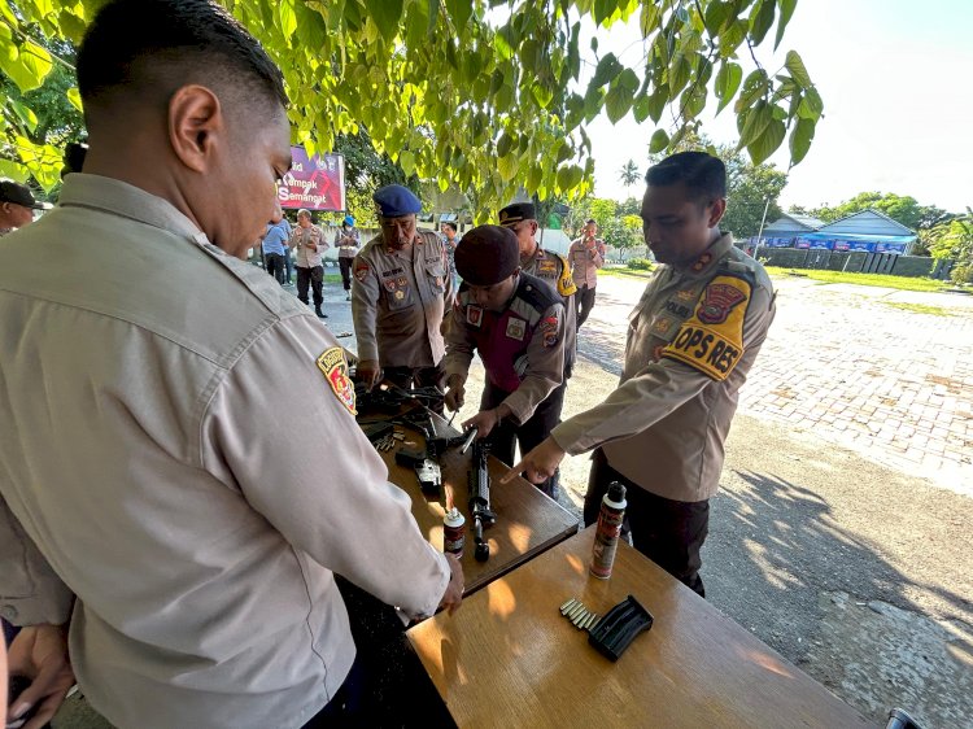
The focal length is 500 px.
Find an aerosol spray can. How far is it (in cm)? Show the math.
Location: (609, 531)
Edges: (600, 579), (618, 483)
Span in pixels = √((618 − 600)² + (579 − 483)²) = 98 px
Physical span ≈ 20.7 cm
Depth = focal length × physical span ÷ span in pixels = 500 × 20.7 ÷ 98 = 105.6 cm
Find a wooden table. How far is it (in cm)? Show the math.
Location: (590, 688)
Edges: (408, 633), (863, 719)
Span in pixels = √((863 − 408)² + (719 − 633)²) = 463 px
Physical span ≈ 84.4 cm
Depth = focal length × physical span ÷ span in pixels = 500 × 84.4 ÷ 463 = 91.1 cm
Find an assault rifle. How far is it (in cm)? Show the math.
Location: (480, 500)
Edges: (479, 440), (481, 561)
Span in pixels = √((481 − 479)² + (561 − 440)²) = 121 px
Physical span ≈ 31.0 cm
Depth = focal length × physical span ÷ span in pixels = 500 × 31.0 ÷ 121 = 128.1 cm
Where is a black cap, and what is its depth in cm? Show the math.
Location: (487, 256)
Edges: (457, 271), (516, 241)
Span in pixels = √((516 − 457)² + (271 − 241)²) = 66 px
Physical span ≈ 20.6 cm
Depth = focal length × physical span ÷ span in pixels = 500 × 20.6 ÷ 66 = 156.1 cm
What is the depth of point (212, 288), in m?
0.612
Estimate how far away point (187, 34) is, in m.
0.660
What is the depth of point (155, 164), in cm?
64.7
